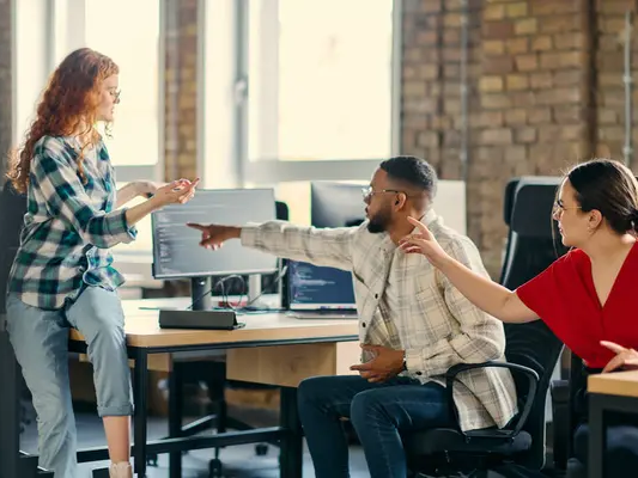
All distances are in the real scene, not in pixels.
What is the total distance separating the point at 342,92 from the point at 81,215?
252 centimetres

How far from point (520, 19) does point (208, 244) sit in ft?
6.08

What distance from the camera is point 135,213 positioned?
2773mm

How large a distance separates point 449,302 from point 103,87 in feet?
3.71

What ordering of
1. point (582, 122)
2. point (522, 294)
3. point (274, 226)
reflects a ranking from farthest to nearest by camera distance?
point (582, 122) > point (274, 226) > point (522, 294)

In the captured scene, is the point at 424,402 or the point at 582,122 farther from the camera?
the point at 582,122

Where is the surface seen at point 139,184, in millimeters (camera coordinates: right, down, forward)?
(-568, -172, 3281)

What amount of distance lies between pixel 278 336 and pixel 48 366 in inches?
26.2

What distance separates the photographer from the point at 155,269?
3277 mm

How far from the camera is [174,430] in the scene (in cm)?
404

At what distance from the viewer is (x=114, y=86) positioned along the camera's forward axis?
9.66 feet

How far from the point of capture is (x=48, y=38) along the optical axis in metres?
6.51

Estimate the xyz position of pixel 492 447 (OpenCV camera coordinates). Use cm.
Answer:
(45, 54, 269)

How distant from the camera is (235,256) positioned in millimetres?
3480

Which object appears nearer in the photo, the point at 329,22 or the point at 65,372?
the point at 65,372

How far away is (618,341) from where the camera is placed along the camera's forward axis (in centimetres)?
225

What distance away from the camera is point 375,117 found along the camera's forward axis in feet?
16.1

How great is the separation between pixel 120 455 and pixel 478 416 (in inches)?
37.4

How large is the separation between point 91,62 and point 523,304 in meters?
1.37

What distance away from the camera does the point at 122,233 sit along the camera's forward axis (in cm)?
273

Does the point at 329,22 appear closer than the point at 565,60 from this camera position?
No

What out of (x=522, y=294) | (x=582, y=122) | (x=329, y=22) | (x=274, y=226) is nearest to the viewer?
(x=522, y=294)

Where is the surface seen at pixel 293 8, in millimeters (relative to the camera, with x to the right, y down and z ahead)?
(-128, -1170, 5262)
